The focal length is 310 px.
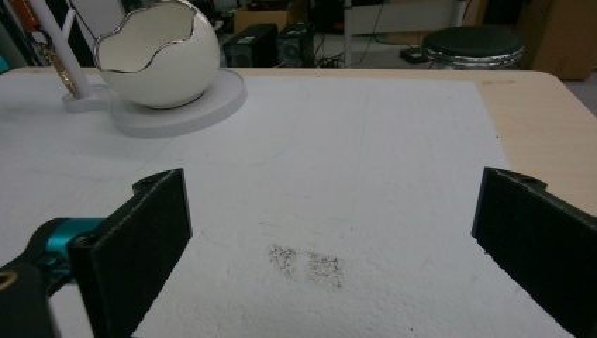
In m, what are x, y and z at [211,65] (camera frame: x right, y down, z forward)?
(-0.098, -0.117, 0.348)

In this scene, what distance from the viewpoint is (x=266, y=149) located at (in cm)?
29.8

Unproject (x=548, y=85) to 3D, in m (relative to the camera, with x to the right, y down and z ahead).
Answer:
(0.321, -0.107, 0.389)

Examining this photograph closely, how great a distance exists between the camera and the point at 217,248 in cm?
21.1

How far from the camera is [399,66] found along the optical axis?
2.020 meters

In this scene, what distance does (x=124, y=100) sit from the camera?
38.5 centimetres

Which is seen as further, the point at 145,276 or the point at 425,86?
the point at 425,86

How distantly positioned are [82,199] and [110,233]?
0.256 metres

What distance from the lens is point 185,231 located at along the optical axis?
0.091 meters

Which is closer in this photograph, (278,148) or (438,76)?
(278,148)

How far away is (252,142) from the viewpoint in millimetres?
309

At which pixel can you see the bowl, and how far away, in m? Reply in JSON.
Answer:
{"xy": [159, 59], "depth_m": 0.299}

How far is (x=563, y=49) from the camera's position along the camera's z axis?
1.592m

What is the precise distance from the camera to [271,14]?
2.349 meters

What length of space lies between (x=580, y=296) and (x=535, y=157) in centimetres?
27.5

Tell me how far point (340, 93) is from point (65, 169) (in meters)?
0.307

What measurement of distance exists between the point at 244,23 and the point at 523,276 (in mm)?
2755

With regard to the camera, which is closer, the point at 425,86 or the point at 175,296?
the point at 175,296
